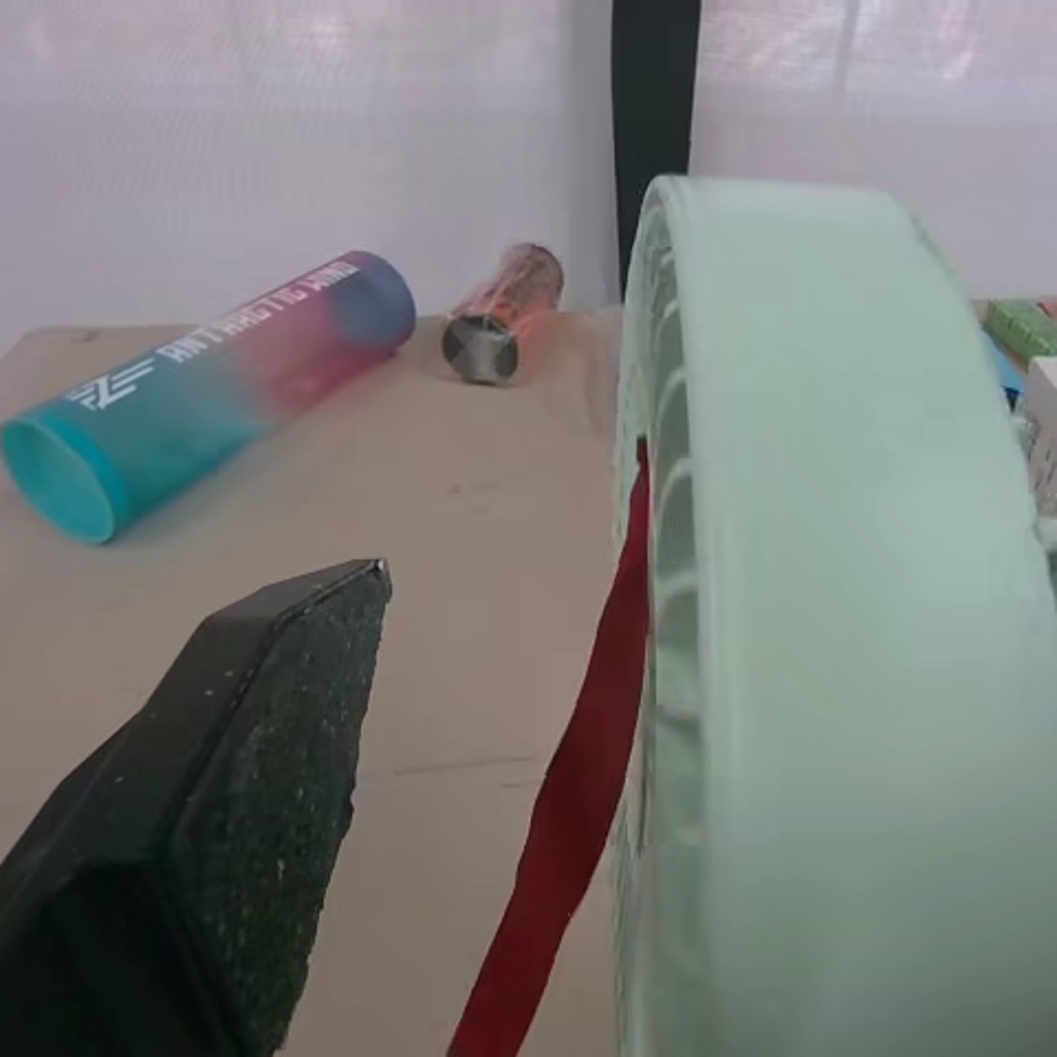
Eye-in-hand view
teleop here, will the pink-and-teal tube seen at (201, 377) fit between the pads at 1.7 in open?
no

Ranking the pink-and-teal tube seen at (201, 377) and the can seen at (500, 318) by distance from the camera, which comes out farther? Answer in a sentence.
Of the pair the pink-and-teal tube seen at (201, 377) and the can seen at (500, 318), the one farther out is the can.

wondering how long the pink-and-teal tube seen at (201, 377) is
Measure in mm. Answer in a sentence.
The object referred to as the pink-and-teal tube seen at (201, 377) is roughly 228 mm long.

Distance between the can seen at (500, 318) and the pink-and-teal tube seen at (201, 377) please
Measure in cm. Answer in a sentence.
The vector from the can seen at (500, 318) to the pink-and-teal tube seen at (201, 377) has a length of 17.0 cm.

